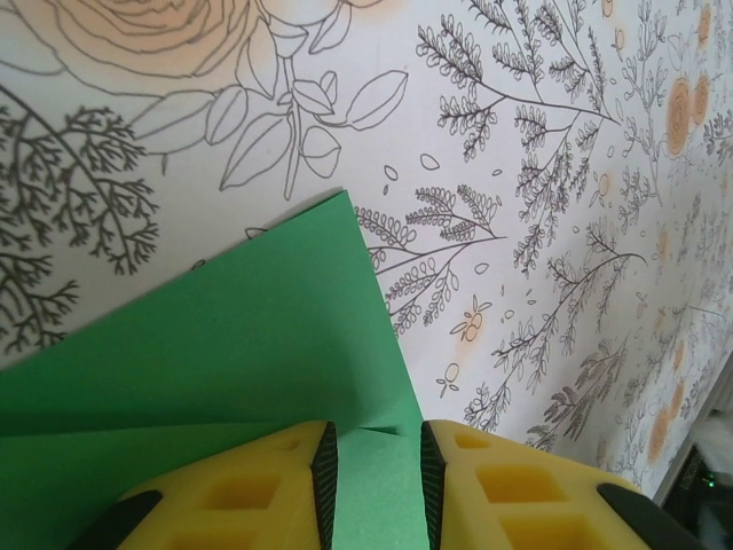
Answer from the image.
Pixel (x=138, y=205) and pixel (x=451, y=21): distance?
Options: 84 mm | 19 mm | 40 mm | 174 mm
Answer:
84 mm
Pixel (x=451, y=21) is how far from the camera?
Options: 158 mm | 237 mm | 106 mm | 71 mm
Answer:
106 mm
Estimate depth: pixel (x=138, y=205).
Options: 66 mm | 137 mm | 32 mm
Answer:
66 mm
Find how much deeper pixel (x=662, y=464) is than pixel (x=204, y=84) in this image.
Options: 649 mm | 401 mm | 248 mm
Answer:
248 mm
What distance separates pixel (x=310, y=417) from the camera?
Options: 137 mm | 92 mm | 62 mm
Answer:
92 mm
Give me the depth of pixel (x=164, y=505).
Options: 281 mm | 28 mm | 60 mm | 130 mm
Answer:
60 mm
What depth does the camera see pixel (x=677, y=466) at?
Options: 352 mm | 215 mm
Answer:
352 mm
